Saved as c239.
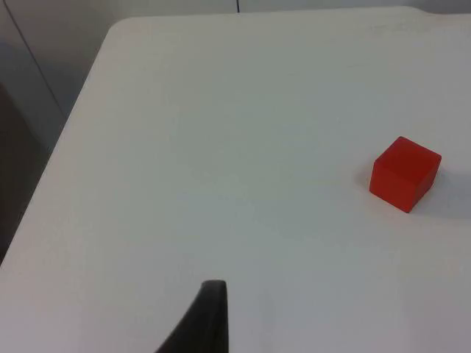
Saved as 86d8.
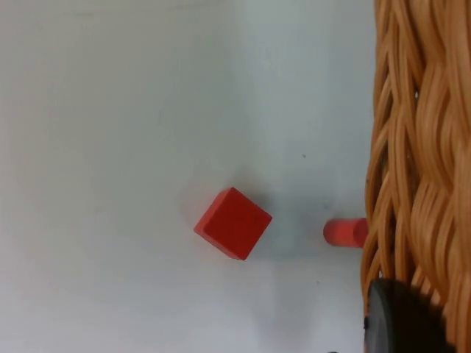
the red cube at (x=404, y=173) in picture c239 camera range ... 17.4 inches
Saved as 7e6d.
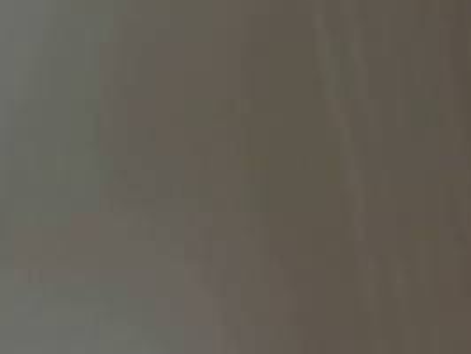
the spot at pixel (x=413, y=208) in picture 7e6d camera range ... 7.0 inches
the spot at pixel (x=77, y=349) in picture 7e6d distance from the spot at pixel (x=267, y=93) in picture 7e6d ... 1.9 inches
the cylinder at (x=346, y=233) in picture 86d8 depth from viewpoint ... 17.0 inches
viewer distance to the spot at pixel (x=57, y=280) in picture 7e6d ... 5.9 inches
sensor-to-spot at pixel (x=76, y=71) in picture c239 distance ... 35.0 inches
